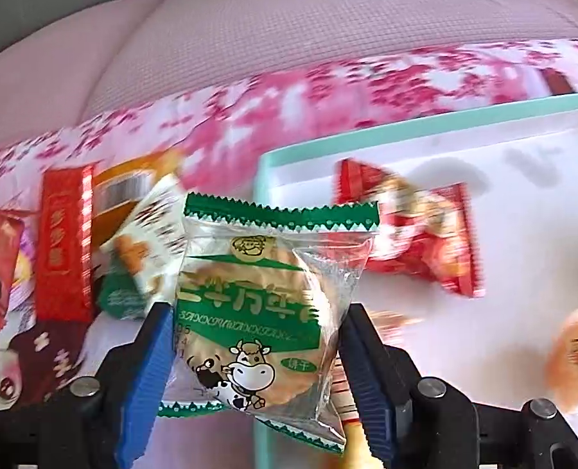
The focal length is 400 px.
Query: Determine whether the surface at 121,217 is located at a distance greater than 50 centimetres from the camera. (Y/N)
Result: N
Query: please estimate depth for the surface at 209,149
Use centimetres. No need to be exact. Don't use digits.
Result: Thirty-one centimetres
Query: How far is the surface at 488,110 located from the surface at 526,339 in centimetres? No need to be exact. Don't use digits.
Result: Fourteen centimetres
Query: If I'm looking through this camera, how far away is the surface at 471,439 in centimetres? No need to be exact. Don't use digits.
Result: Six centimetres
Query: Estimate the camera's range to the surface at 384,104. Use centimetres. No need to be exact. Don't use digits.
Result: Twenty-nine centimetres
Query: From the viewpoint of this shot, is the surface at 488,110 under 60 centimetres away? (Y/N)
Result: Y
